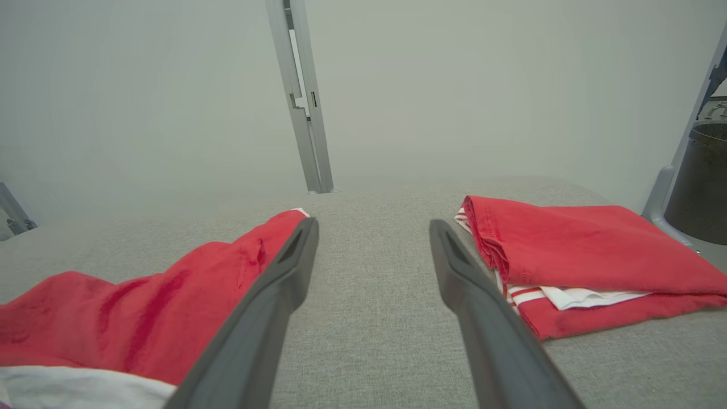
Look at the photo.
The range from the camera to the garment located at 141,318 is 20.5cm.
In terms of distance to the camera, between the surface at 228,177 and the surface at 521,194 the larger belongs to the surface at 228,177.
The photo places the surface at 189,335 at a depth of 20.1cm.
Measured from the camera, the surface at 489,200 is 32.6cm away.
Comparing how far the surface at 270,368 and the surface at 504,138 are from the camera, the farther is the surface at 504,138.
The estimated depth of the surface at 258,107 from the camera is 70.5cm.
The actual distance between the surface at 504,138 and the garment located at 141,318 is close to 79.1cm.
